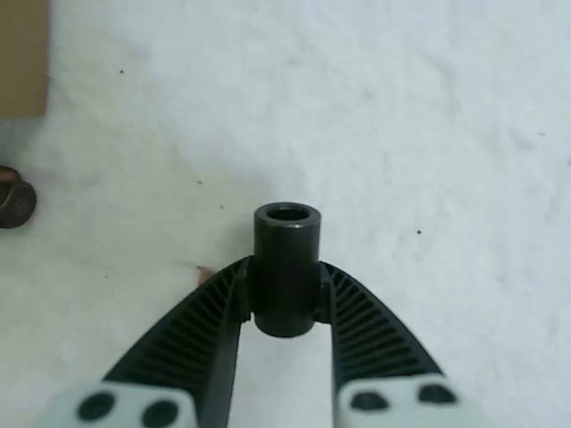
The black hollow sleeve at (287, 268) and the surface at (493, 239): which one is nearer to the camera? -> black hollow sleeve at (287, 268)
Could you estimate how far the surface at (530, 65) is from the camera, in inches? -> 4.9
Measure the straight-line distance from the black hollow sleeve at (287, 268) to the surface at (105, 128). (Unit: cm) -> 7.3
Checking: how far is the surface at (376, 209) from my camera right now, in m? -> 0.134
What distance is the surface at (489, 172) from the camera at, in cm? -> 13.1
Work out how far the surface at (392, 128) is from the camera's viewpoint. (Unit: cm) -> 12.8
